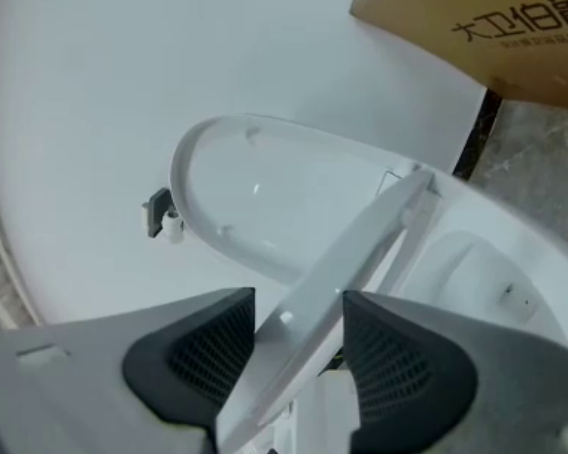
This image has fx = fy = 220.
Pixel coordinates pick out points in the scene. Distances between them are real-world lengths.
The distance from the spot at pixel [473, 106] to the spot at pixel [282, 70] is 67 cm.
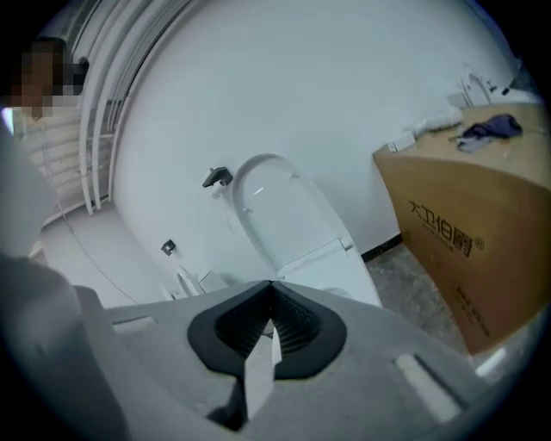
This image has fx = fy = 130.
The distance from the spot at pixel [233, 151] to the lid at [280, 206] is 46 cm.
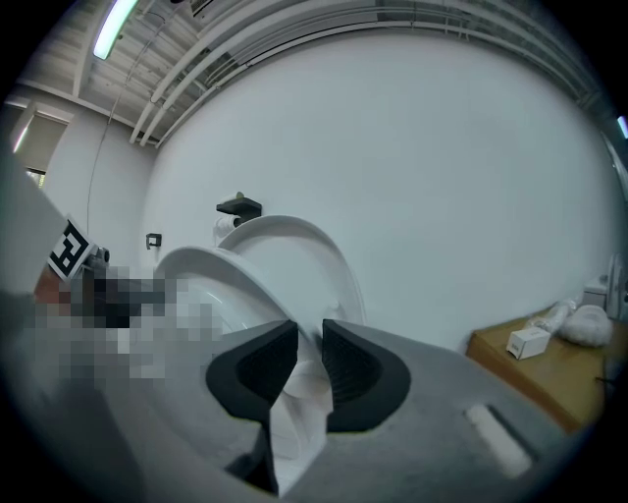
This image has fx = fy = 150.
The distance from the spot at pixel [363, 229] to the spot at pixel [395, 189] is 16 cm.
